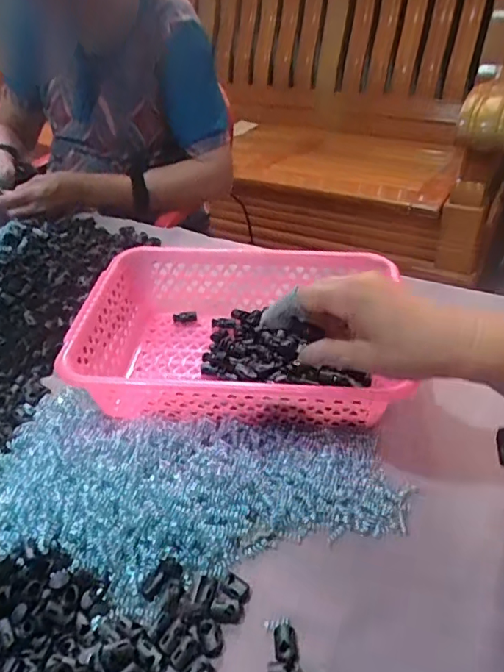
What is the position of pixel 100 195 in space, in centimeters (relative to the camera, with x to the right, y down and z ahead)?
(-25.5, -23.7, 87.6)

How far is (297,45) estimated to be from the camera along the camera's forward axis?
2594 millimetres

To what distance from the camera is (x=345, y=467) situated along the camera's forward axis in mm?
433

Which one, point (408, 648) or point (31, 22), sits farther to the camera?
point (31, 22)

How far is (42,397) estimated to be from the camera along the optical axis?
0.526m

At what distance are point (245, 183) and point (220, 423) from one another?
118.5 centimetres

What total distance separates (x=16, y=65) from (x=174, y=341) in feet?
3.354

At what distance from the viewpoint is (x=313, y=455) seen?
17.48 inches

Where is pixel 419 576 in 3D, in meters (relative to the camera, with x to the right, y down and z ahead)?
(0.120, 0.172, 0.373)

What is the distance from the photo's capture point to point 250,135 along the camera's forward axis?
2.069m

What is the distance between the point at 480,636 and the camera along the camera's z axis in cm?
34.3

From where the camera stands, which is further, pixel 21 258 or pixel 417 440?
pixel 21 258

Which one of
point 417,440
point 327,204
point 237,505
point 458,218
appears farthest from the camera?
point 327,204

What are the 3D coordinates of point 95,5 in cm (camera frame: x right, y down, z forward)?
(-28.6, -60.3, 94.9)

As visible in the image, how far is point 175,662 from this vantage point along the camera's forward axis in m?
0.326

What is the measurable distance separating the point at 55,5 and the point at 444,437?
38.54 inches

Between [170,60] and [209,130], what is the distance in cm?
14.6

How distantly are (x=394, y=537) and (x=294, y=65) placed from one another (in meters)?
2.615

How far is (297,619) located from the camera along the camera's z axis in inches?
14.06

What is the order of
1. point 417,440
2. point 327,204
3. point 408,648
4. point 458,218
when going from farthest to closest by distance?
point 327,204, point 458,218, point 417,440, point 408,648

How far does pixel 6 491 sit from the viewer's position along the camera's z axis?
412 millimetres

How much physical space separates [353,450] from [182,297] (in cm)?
27.1

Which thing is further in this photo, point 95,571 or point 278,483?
point 278,483
